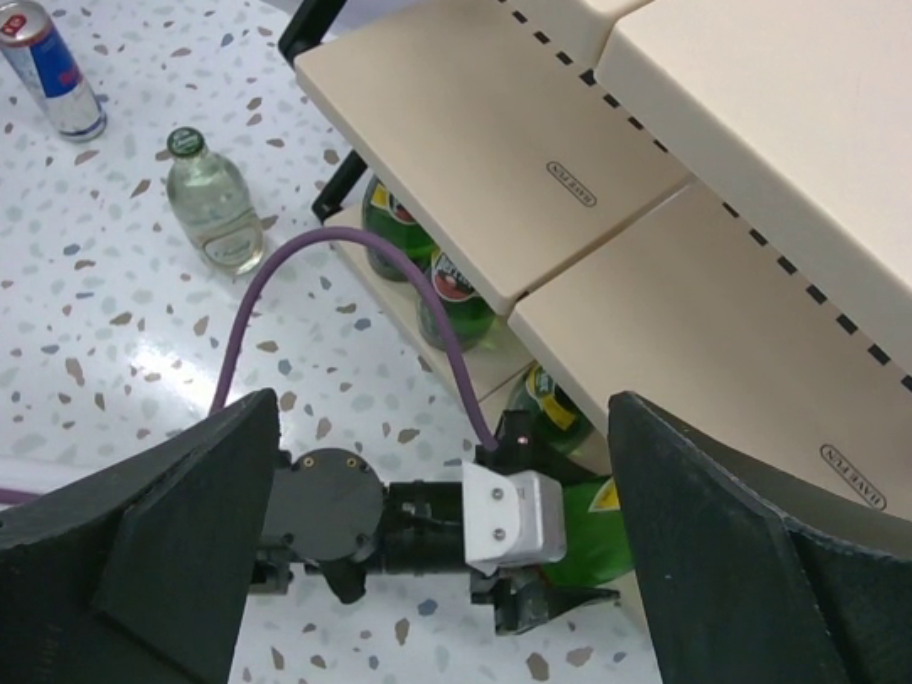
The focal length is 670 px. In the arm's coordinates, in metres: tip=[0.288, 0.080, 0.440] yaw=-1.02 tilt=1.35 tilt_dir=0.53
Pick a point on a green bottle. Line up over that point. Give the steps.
Green bottle: pixel (560, 423)
Spot straight below the gripper: (417, 586)
Error right in the image ~ 0.095 m
Error up in the image ~ 0.094 m
Image right, in the arm's axes = (cos(yaw), sin(yaw)) = (cos(-1.02), sin(-1.02)) = (0.523, -0.852)
Image up, in the arm's axes = (-sin(yaw), cos(yaw)) = (0.852, 0.523)
Move = error right * image right + error up * image up = 0.095 * (0.523, -0.852) + 0.094 * (0.852, 0.523) = (0.130, -0.032) m
New position = tip + move = (0.288, 0.080) + (0.130, -0.032) = (0.418, 0.048) m
Length of the move = sqrt(0.130**2 + (-0.032)**2) = 0.134 m
Lined up before the move (within 0.02 m)? 0.134 >= 0.02, so no
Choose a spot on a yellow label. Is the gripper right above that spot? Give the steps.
Yellow label: pixel (600, 502)
Spot straight below the gripper: (417, 586)
Error right in the image ~ 0.114 m
Error up in the image ~ 0.036 m
Image right, in the arm's axes = (cos(yaw), sin(yaw)) = (cos(-1.02), sin(-1.02)) = (0.523, -0.852)
Image up, in the arm's axes = (-sin(yaw), cos(yaw)) = (0.852, 0.523)
Move = error right * image right + error up * image up = 0.114 * (0.523, -0.852) + 0.036 * (0.852, 0.523) = (0.090, -0.078) m
New position = tip + move = (0.288, 0.080) + (0.090, -0.078) = (0.378, 0.002) m
Length of the move = sqrt(0.090**2 + (-0.078)**2) = 0.119 m
Lined up (within 0.02 m)? 0.119 >= 0.02, so no
